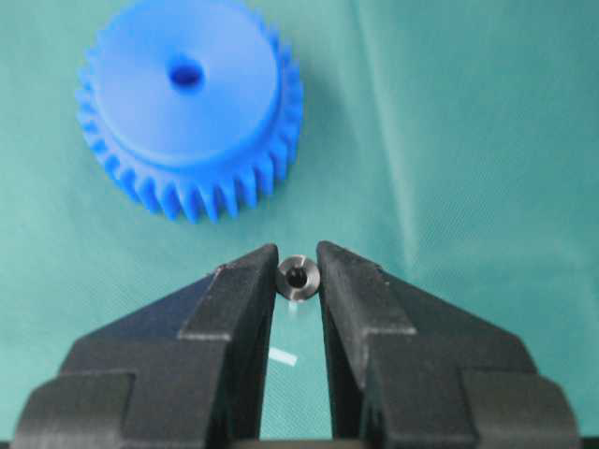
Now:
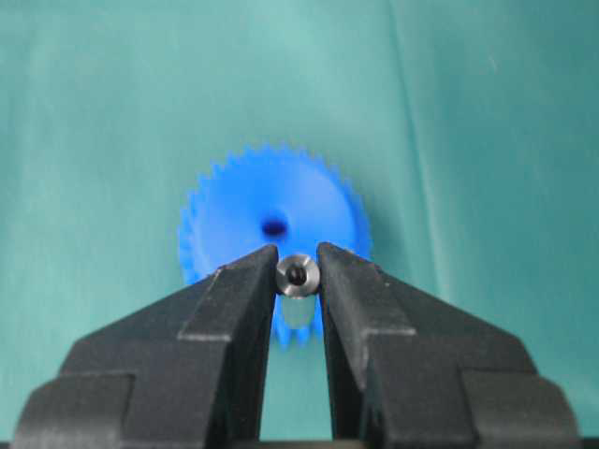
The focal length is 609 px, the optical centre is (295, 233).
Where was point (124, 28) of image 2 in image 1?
out of view
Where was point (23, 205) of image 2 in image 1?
out of view
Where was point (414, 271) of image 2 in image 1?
[358, 133]
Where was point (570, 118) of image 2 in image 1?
out of view
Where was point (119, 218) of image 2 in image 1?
[18, 96]
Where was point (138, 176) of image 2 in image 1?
[37, 48]
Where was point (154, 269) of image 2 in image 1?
[61, 149]
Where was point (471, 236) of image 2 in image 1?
[421, 91]
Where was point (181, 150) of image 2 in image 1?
[85, 16]
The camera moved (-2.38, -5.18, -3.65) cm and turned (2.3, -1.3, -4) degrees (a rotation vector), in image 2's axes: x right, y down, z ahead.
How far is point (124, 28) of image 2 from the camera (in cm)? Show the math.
Same point in image 1: out of view, so can't triangulate
Estimated depth ≈ 34.5 cm
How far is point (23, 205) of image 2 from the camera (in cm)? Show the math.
Same point in image 1: out of view, so can't triangulate
Estimated depth ≈ 31.8 cm
